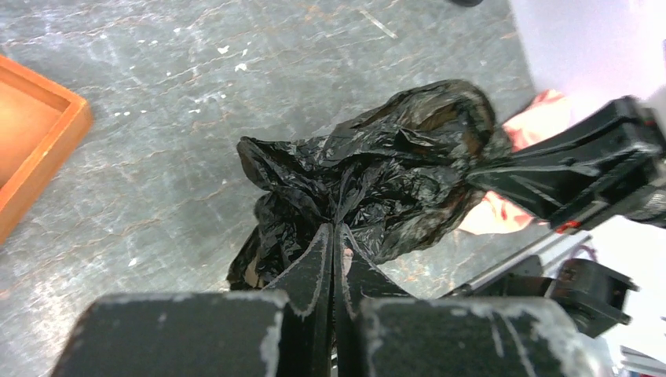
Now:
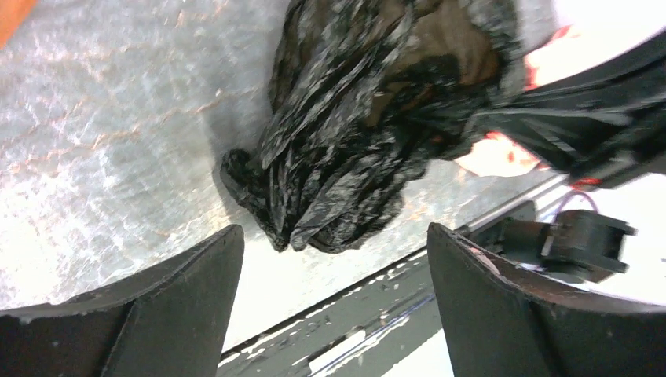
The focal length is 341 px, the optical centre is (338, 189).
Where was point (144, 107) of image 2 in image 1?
[164, 199]
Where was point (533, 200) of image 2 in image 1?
[537, 255]
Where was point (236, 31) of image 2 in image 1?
[238, 132]
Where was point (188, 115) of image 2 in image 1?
[200, 201]
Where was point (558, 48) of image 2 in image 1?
[538, 111]
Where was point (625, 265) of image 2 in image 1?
[629, 317]
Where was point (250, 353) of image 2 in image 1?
out of view
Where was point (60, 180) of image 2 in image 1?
[95, 263]
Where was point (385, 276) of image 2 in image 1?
hidden
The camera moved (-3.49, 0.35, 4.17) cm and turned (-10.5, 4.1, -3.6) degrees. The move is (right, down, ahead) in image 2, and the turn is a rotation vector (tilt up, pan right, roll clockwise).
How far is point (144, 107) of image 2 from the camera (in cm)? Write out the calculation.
Match in image 1: (164, 199)
Lens distortion: small
Corrected for the turn = (164, 199) rotated by (10.5, -4.1, 3.6) degrees = (131, 123)
Shift in y = 123 - 107 = 16 px
Pixels from centre = 123 - 189 = -66 px
Depth = (focal length * move down - pixels from centre * move ahead) / shift = (341 * 0.35 - (-66) * 4.17) / 16 = (119.35 - (-275.22)) / 16 = 394.57 / 16 = 24.7 cm
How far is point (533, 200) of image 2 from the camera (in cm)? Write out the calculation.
Match in image 1: (537, 255)
Lens distortion: small
Corrected for the turn = (537, 255) rotated by (10.5, -4.1, 3.6) degrees = (500, 201)
Shift in x = 500 - 533 = -33 px
Pixels from centre = 500 - 338 = 162 px
Depth = (focal length * move right - pixels from centre * move ahead) / shift = (341 * (-3.49) - 162 * 4.17) / (-33) = (-1190.09 - 675.54) / (-33) = -1865.63 / (-33) = 56.5 cm
